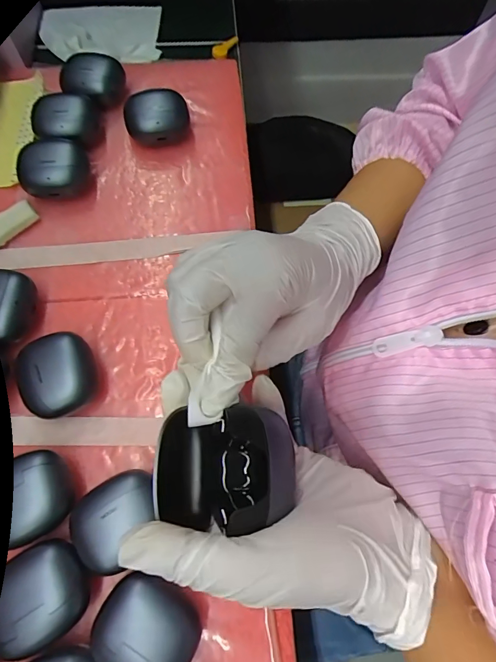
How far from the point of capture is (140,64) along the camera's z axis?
0.39 m

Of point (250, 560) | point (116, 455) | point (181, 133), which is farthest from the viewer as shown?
point (181, 133)

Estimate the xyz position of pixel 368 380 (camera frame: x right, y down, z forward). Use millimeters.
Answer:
(64, 26, 207)

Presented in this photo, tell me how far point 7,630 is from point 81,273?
0.23 meters

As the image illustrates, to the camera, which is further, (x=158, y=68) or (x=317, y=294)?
(x=158, y=68)

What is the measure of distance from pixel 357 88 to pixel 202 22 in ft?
1.39

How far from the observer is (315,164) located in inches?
22.63

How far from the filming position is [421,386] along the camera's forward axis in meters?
0.19

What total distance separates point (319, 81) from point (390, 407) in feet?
3.18

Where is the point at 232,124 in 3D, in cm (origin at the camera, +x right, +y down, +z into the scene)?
(-1.5, -20.0, 37.9)

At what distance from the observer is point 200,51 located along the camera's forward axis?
41.8 centimetres

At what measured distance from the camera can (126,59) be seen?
0.40 meters

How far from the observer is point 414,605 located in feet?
0.52

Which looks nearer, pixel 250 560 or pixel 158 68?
pixel 250 560

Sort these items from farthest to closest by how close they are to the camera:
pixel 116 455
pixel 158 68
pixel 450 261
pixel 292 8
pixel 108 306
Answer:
pixel 292 8 → pixel 158 68 → pixel 108 306 → pixel 116 455 → pixel 450 261

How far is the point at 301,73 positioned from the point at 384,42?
187 millimetres

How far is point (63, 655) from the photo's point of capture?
0.21 meters

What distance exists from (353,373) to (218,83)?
34.0 cm

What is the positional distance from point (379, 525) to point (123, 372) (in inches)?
7.81

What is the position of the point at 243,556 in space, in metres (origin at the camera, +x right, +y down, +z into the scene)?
(-0.002, 0.088, 0.152)

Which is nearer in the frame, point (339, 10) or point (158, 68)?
point (158, 68)

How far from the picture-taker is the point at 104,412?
27.8 centimetres

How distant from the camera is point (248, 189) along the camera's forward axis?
351 millimetres
